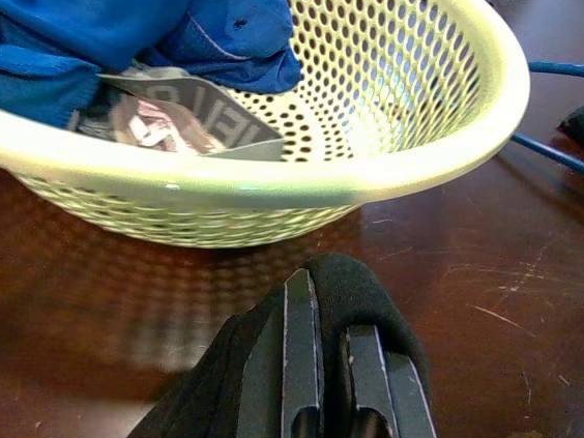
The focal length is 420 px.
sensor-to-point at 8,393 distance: 15 cm
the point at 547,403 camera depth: 19 cm
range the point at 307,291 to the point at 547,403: 17 cm
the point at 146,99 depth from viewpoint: 23 cm
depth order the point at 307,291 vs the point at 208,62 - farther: the point at 208,62
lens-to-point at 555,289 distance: 24 cm
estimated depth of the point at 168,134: 22 cm
